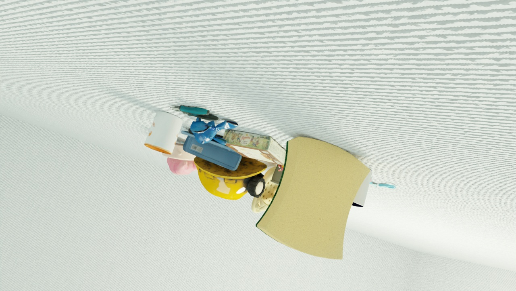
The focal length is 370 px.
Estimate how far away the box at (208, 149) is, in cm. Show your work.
Edges: (181, 132), (241, 156)
True span ≈ 20.4 cm
Apparent span = √((241 - 181)² + (156 - 132)²) = 65 px
Distance from the camera = focal length · true span / apparent span = 370 · 20.4 / 65 = 116.1 cm
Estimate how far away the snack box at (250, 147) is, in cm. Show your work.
Edges: (223, 138), (285, 151)
True span ≈ 18.0 cm
Apparent span = √((285 - 223)² + (151 - 138)²) = 63 px
Distance from the camera = focal length · true span / apparent span = 370 · 18.0 / 63 = 105.7 cm
